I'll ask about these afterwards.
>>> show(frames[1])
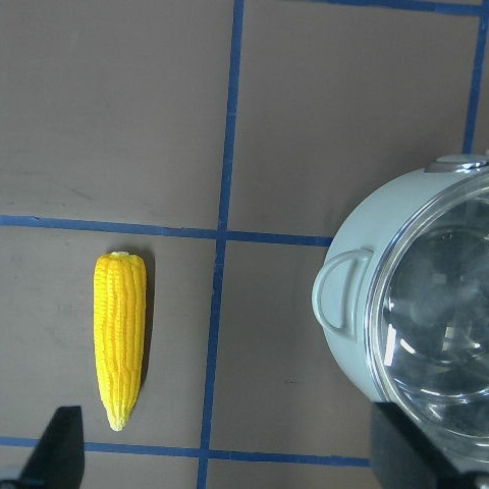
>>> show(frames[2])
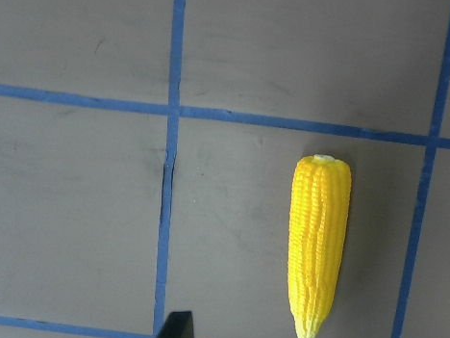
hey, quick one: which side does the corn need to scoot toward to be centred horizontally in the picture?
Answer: left
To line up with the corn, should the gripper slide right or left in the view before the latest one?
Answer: left
